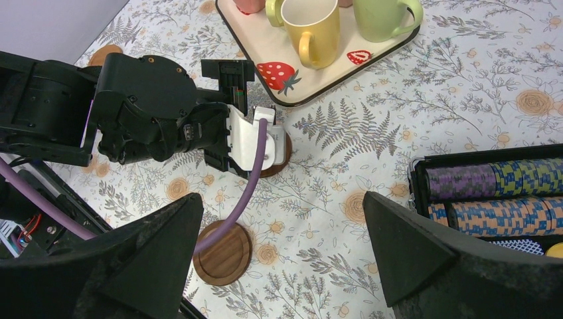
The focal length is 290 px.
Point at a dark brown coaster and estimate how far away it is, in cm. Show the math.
Position in the image: (222, 262)
Edge pixels: (201, 278), (250, 240)
Apparent size = √((250 - 201)² + (278 - 240)²) = 62 px
Actual size ≈ 8.7 cm
Distance from the camera = focal length · actual size / apparent size = 290 · 8.7 / 62 = 40.7 cm
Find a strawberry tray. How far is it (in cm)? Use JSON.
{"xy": [296, 83], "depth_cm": 48.0}
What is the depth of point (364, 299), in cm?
34.3
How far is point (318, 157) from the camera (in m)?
0.42
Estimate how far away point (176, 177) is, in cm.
47.8
